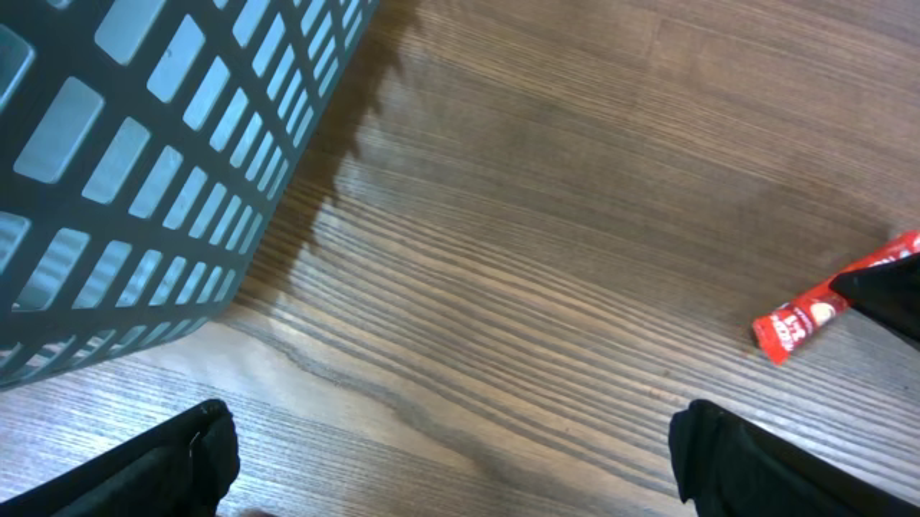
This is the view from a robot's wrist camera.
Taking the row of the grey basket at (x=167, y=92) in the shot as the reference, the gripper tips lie below it.
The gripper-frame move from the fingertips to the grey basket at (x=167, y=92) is 9.5 cm left, 5.5 cm up and 8.8 cm forward.
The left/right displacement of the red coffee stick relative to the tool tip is 23.3 cm right.
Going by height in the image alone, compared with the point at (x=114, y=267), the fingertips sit lower.
